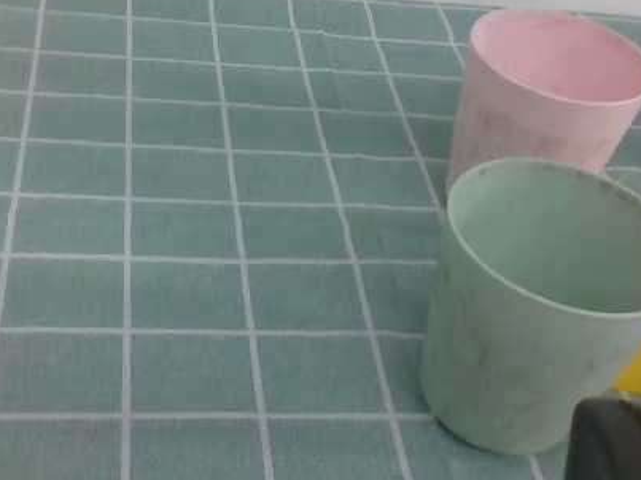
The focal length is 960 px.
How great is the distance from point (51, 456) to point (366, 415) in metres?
0.12

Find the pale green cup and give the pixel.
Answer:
(549, 302)

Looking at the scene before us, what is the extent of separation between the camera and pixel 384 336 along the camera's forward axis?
40.0 centimetres

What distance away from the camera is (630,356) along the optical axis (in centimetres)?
33.2

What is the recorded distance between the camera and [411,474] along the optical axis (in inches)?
13.77

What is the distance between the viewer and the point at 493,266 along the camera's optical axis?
1.237ft

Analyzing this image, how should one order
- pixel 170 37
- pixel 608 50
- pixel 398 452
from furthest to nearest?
pixel 170 37 → pixel 608 50 → pixel 398 452

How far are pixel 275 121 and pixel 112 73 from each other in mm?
95

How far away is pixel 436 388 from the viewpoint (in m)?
0.37

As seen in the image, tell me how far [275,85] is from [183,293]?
7.24 inches

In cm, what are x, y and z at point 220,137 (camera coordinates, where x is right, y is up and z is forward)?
(-5.1, 5.3, 49.3)

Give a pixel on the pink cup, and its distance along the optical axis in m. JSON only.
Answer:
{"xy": [546, 100], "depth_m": 0.404}

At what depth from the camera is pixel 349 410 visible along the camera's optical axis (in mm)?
367

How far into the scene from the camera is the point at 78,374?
14.08 inches

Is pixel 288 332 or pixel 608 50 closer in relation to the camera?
pixel 288 332

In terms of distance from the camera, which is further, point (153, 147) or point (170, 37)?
point (170, 37)

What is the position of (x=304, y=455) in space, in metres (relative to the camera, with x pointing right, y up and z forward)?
(-0.006, -0.077, 0.348)

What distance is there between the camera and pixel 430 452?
359 millimetres

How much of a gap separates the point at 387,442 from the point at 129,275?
0.13 metres
